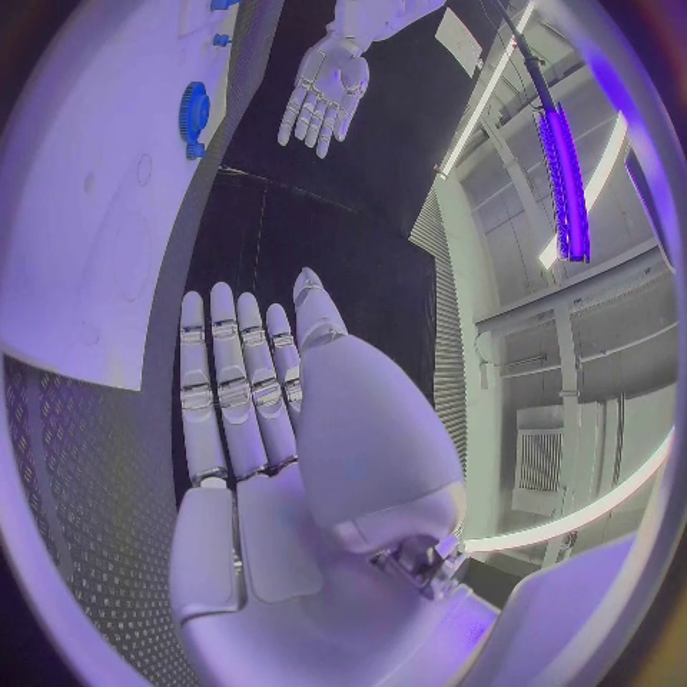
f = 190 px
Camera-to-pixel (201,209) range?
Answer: 25.6 cm
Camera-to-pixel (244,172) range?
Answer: 74.9 cm
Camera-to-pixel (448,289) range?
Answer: 151.0 cm
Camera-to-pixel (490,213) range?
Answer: 195.9 cm
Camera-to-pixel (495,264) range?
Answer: 201.6 cm
